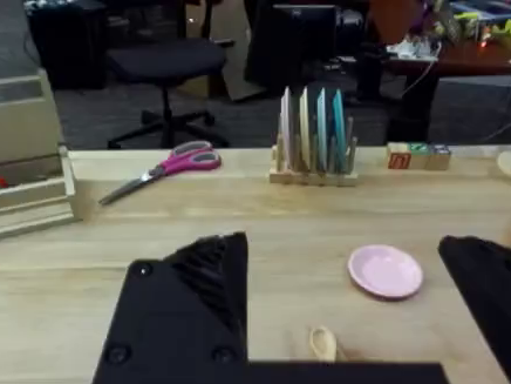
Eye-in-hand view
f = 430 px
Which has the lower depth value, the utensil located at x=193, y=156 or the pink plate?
pink plate

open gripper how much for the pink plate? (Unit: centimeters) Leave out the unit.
7.8

